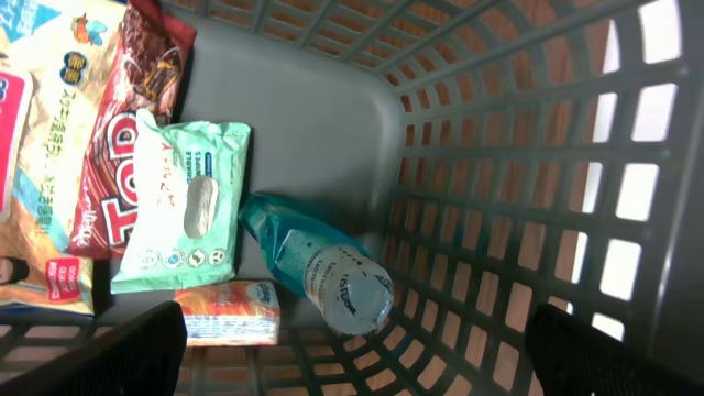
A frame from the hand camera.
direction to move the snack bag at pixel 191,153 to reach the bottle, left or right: right
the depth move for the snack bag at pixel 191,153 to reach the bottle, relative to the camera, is closer
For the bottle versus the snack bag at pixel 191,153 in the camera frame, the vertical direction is down.
